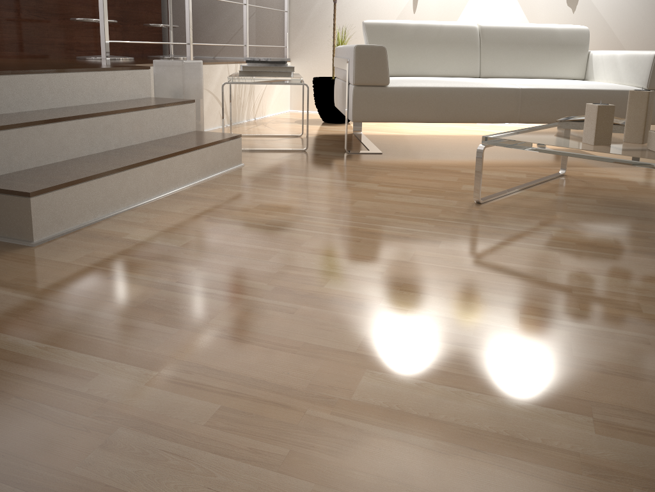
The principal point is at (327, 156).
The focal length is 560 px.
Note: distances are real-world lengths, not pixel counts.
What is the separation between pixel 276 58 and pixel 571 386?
239 centimetres

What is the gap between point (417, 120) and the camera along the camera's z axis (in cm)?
289

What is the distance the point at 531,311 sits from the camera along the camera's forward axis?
1219 mm

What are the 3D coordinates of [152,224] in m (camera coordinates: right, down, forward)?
(-0.55, 0.21, 1.76)

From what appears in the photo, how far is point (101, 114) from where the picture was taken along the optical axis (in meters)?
2.11

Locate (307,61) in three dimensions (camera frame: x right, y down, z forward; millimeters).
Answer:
(-171, -831, 4904)

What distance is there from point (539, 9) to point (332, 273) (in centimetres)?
351

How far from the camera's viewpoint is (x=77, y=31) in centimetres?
429

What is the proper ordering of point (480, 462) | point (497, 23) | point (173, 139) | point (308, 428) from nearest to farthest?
point (480, 462), point (308, 428), point (173, 139), point (497, 23)

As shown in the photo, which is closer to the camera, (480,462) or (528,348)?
(480,462)

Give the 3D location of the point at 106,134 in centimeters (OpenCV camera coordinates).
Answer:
(-85, -8, 214)

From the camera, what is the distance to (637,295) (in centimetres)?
131

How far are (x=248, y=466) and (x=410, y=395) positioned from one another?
29 cm

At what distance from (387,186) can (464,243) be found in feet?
2.33

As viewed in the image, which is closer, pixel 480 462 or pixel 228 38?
pixel 480 462

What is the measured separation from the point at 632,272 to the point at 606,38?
3.14m

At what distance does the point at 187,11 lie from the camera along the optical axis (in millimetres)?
3480

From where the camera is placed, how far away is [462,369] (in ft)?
3.24

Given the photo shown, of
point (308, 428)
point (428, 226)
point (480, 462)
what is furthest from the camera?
point (428, 226)

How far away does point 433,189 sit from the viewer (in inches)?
89.8

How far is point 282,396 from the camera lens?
2.95 ft

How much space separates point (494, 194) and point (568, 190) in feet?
1.21

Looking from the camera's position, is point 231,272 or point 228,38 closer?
point 231,272
